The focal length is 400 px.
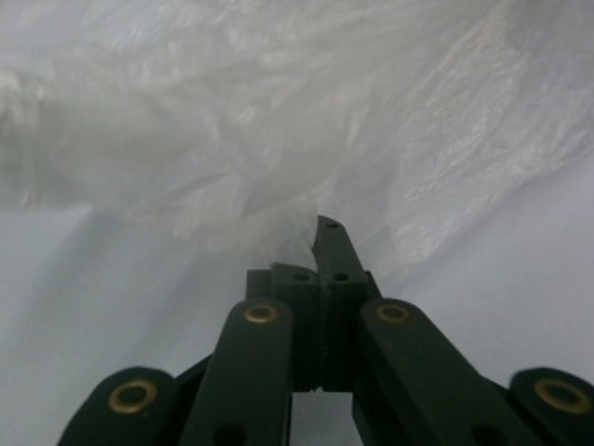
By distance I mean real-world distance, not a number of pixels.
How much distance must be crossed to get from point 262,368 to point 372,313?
2.4 cm

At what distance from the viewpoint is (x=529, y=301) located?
0.152m

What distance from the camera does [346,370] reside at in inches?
3.25

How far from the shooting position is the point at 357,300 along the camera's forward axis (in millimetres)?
81

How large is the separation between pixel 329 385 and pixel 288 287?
2.2 cm

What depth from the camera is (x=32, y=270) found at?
140mm

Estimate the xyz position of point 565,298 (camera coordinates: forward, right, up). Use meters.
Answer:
(0.151, 0.095, -0.027)

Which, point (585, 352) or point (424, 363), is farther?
point (585, 352)

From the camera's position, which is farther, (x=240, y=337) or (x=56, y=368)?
(x=56, y=368)

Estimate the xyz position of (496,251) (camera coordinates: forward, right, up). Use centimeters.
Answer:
(16.0, 7.6, -1.1)

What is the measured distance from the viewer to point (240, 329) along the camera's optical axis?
68mm

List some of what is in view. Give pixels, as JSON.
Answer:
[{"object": "bag", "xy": [244, 121]}]

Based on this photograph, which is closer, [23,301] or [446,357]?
[446,357]

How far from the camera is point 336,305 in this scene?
81mm

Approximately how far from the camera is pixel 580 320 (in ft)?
0.484

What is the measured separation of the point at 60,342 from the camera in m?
0.133

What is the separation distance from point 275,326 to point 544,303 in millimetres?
124
